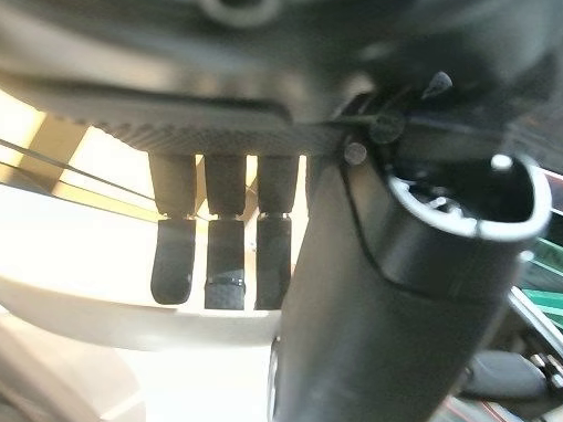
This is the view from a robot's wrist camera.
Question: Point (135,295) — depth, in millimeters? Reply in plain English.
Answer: From where the picture was taken, point (135,295) is about 106 millimeters away.

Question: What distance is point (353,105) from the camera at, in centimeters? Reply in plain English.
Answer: The distance between the lens and point (353,105) is 5.8 centimeters.

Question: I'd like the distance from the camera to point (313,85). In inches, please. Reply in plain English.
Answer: Point (313,85) has a depth from the camera of 2.2 inches.

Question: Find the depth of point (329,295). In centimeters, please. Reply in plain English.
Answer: Point (329,295) lies at roughly 6.5 centimeters from the camera.

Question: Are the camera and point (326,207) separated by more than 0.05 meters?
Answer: Yes.

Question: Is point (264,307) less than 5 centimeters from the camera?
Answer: No.

